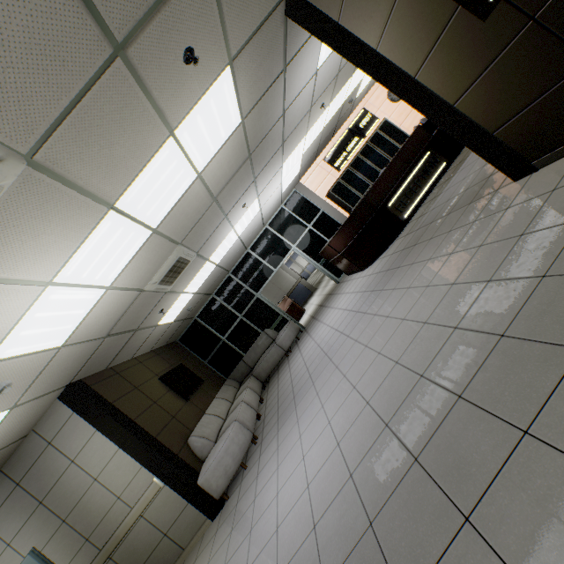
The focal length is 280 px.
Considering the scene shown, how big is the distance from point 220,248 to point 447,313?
18.5 feet

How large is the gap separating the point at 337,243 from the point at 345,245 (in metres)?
0.22

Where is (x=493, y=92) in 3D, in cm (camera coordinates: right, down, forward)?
(196, -175, 261)

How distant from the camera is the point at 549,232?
7.09 ft

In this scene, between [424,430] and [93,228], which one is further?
[93,228]

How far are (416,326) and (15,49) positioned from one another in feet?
12.0

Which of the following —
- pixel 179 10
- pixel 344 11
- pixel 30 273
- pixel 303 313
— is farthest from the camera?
pixel 303 313

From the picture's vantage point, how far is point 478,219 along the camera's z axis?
11.2ft

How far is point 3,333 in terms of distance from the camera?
2.77m

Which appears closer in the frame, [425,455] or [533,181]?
[425,455]

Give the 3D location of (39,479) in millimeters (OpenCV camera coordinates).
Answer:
(-4012, 3269, 4660)

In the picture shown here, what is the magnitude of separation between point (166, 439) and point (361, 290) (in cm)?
483

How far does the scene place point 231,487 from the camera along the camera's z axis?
4.97m

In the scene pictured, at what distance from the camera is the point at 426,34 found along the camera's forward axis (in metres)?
2.55

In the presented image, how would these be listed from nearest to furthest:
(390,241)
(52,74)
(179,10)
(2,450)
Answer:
(52,74)
(179,10)
(2,450)
(390,241)

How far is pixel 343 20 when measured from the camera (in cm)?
294

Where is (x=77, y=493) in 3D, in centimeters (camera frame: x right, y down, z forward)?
(-337, 350, 465)

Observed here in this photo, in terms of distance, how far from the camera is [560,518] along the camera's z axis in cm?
106

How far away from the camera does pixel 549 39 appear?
207 centimetres

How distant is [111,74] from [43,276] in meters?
1.93

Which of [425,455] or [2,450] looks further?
[2,450]

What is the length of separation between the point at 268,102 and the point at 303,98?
4.85 feet

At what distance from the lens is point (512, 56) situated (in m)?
2.29
